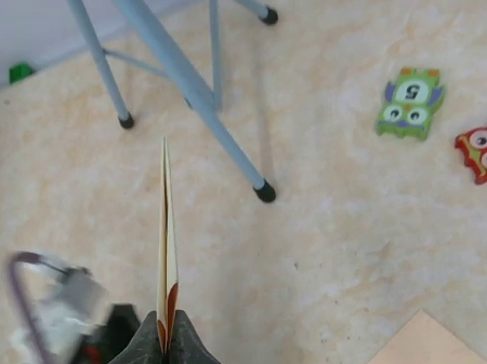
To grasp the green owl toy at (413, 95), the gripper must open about 5.2 cm.
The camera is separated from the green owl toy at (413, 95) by 46.5 cm.
